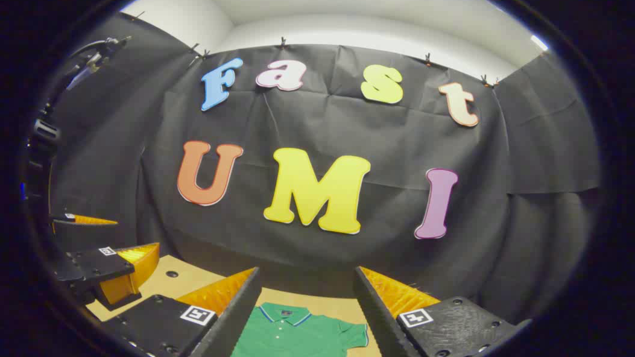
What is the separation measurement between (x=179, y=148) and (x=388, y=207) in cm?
93.4

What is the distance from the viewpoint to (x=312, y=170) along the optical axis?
2.290ft

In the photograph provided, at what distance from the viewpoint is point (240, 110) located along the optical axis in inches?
29.57

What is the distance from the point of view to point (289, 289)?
65.6cm

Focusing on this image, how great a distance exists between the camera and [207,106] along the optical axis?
2.453 ft

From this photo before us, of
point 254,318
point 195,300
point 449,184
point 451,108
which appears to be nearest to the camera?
point 195,300

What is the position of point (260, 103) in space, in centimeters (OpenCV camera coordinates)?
(-24.5, -37.4, 75.6)

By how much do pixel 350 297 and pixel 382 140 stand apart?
0.745m

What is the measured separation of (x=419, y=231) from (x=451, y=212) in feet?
0.567

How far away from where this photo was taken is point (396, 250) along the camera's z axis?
0.634m

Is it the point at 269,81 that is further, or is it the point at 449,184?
the point at 269,81

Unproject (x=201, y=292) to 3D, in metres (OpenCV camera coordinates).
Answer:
(-0.070, 0.079, 0.082)

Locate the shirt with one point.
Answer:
[289,348]

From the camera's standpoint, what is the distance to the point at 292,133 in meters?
0.728

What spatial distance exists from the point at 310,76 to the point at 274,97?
8.27 inches

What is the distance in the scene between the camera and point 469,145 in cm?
67.0

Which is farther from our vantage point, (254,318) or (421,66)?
(421,66)

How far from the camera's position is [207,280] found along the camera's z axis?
23.15 inches
